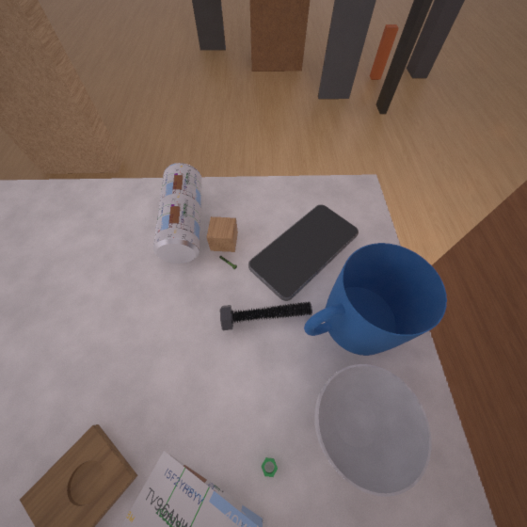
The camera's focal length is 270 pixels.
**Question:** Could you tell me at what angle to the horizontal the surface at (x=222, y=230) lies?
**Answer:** 0 degrees.

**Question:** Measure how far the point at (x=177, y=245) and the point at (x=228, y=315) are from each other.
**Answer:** 10.0 centimeters.

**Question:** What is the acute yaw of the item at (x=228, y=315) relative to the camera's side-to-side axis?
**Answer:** 7 degrees.

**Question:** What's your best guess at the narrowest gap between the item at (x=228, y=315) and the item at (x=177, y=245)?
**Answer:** 7.3 centimeters.

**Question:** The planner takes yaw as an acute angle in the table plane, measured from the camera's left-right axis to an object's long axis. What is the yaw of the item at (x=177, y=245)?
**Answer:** 85 degrees.

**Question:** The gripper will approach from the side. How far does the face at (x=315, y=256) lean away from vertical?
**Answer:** 90 degrees.

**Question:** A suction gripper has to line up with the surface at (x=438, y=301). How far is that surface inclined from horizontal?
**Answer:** 90 degrees.

